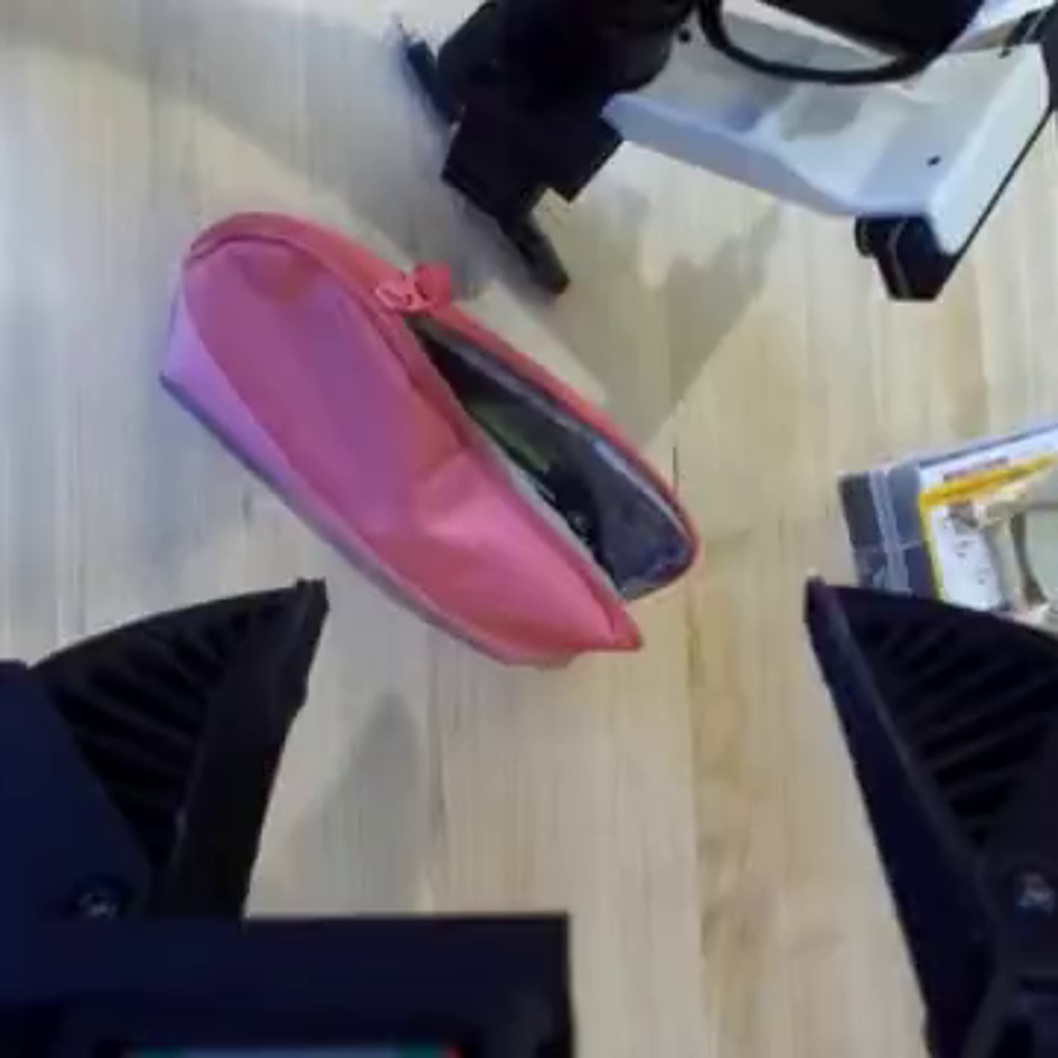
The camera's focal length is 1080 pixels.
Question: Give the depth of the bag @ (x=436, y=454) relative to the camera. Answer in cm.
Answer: About 40.1 cm

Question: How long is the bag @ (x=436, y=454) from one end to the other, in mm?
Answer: About 228 mm

